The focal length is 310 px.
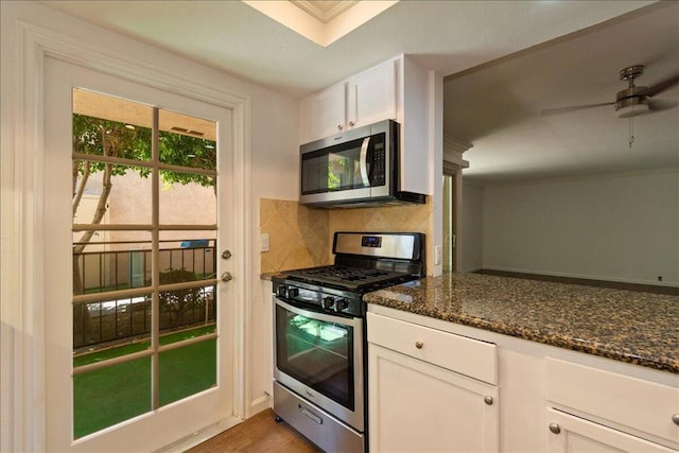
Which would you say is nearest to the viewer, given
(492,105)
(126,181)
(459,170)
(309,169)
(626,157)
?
(126,181)

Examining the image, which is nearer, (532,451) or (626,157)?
(532,451)

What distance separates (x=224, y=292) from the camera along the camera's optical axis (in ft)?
6.31

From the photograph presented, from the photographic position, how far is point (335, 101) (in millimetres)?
2035

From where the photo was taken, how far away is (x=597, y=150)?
183 inches

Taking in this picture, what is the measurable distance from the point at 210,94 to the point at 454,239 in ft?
11.3

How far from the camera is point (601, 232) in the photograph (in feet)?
22.7

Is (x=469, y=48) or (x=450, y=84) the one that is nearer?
(x=469, y=48)

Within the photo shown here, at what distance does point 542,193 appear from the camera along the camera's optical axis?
7.58 meters

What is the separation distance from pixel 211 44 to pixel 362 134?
3.00ft

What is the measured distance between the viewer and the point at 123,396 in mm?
1588

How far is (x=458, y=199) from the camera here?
4180mm

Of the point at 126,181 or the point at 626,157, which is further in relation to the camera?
the point at 626,157

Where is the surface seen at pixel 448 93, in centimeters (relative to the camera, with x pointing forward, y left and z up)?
(267, -95, 115)

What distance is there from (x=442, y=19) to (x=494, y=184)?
7.76 metres

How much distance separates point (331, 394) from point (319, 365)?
152mm

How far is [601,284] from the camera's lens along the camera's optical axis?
6293 millimetres

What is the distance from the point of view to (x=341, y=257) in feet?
7.64

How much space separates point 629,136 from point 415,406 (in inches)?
186

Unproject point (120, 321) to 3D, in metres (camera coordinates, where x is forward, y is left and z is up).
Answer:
(1.57, 1.12, -0.49)

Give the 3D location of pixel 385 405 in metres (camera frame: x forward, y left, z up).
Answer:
(1.38, -0.21, -0.81)

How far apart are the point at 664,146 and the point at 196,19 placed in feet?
20.4

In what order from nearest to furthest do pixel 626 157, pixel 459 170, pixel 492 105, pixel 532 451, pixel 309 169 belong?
pixel 532 451, pixel 309 169, pixel 492 105, pixel 459 170, pixel 626 157
